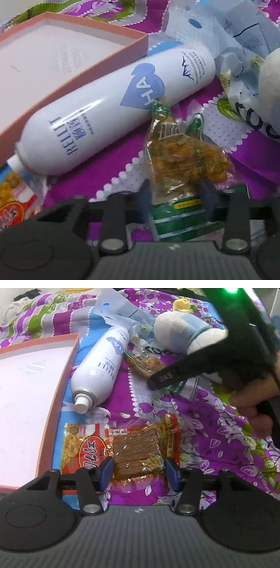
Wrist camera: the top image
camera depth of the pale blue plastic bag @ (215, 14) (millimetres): 229
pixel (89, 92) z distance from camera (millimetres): 176
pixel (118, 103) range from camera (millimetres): 175
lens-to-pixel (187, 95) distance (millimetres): 219
